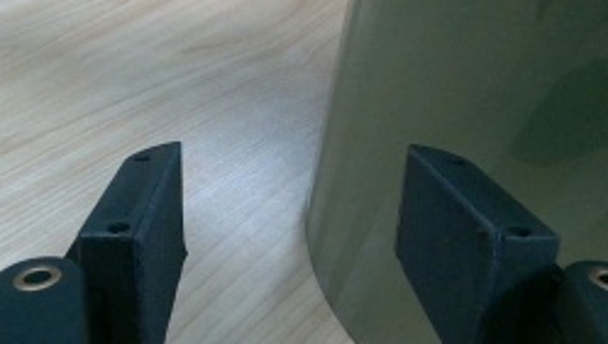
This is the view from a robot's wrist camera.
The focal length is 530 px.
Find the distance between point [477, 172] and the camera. around 9.8 centimetres
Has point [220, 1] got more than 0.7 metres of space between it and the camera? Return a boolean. false
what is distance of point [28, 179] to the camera around 21.7 centimetres
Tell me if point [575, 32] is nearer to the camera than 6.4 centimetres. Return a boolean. false
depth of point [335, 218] around 18.7 centimetres
